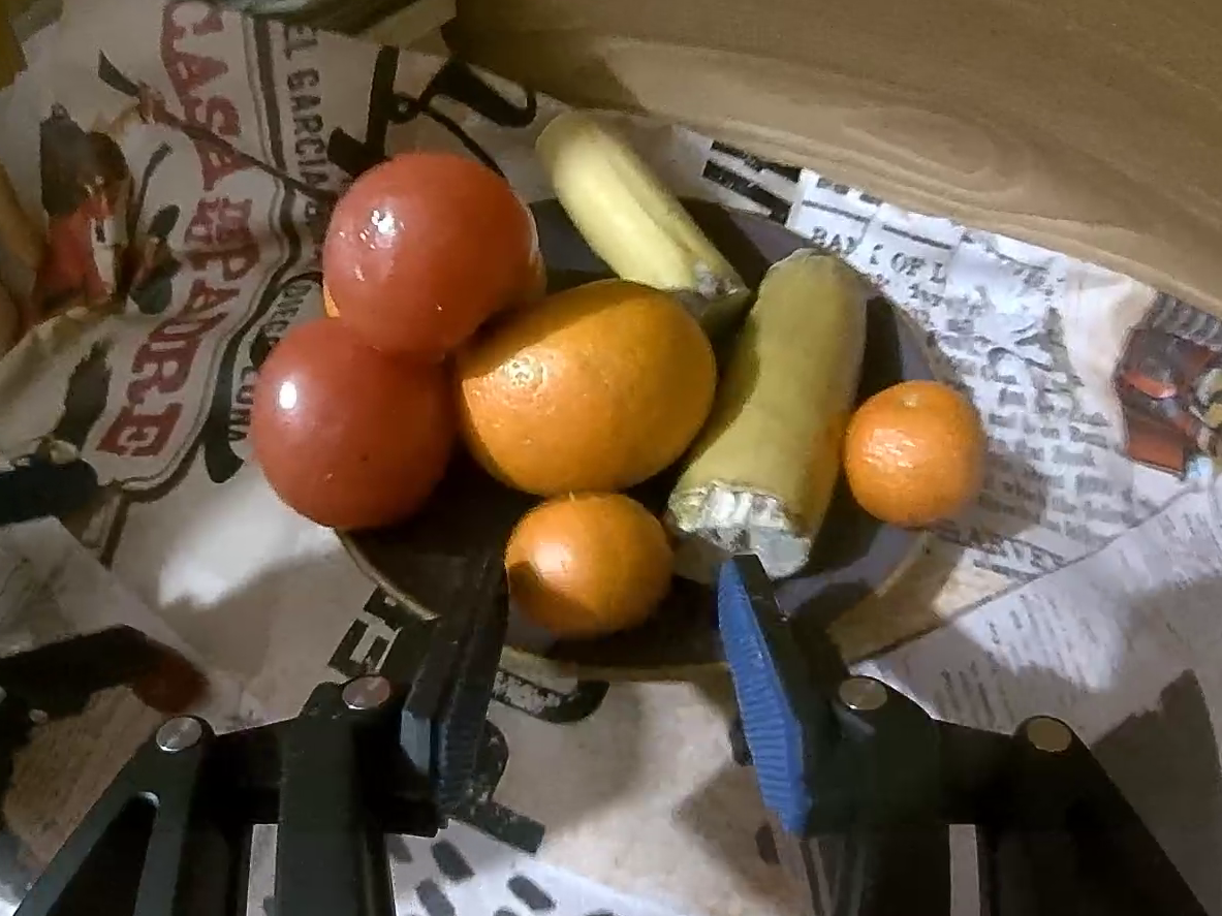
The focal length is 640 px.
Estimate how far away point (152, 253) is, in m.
0.245
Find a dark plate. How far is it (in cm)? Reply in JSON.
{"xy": [854, 565], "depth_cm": 14.3}
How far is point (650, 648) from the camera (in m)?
0.128
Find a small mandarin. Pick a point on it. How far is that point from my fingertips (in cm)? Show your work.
Where the fingertips would meet: at (614, 594), depth ≈ 12.9 cm
Small mandarin: at (592, 564), depth ≈ 12.2 cm
Forward = object depth − fingertip depth = 12.2 − 12.9 = -0.7 cm
Right of the fingertips ≈ -0.4 cm
Down from the fingertips ≈ -0.8 cm
Total distance = √(forward² + right² + down²) = √((-0.7)² + (-0.4)² + (-0.8)²) = 1.1 cm
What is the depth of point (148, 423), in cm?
20.3
